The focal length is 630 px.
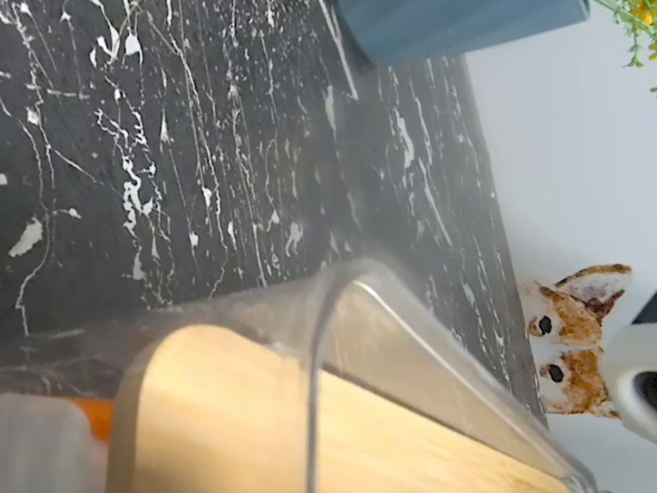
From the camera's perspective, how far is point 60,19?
189mm

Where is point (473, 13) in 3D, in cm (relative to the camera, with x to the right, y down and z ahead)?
(7.6, -12.6, 39.4)

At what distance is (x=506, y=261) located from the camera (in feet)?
2.33

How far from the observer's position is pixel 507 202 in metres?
0.78

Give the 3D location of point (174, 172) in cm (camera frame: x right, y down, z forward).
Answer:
(-6.0, -2.7, 23.3)

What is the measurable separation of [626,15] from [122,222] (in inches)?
14.91

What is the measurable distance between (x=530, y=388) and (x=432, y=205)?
251 millimetres

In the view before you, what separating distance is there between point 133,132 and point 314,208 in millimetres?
138

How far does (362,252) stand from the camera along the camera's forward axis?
38.5cm

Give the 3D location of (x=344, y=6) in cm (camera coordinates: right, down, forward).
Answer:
(0.5, -14.2, 40.8)

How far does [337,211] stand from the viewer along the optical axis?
14.25 inches

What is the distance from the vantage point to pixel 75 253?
180 mm

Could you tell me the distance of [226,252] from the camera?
25.7cm

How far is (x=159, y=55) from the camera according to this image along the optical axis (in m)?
0.24

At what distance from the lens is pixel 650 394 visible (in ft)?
0.85
